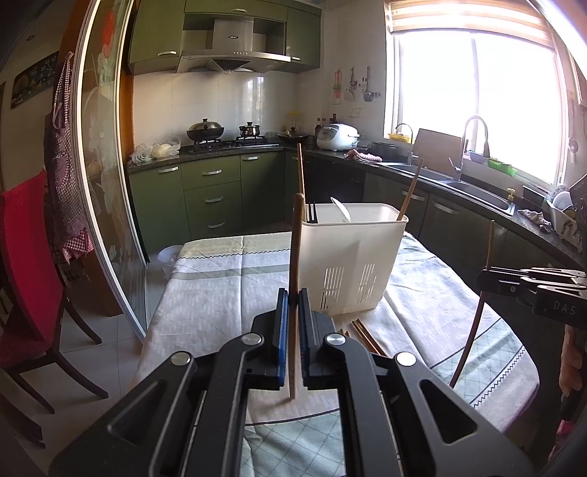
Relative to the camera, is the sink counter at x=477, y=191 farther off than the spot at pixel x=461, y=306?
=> yes
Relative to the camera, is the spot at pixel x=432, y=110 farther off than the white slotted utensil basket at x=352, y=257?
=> yes
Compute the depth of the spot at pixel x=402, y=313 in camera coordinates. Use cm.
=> 32.3 cm
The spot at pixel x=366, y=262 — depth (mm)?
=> 279 mm
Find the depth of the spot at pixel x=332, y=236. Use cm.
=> 25.0 cm
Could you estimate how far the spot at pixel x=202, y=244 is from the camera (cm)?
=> 50.2 cm
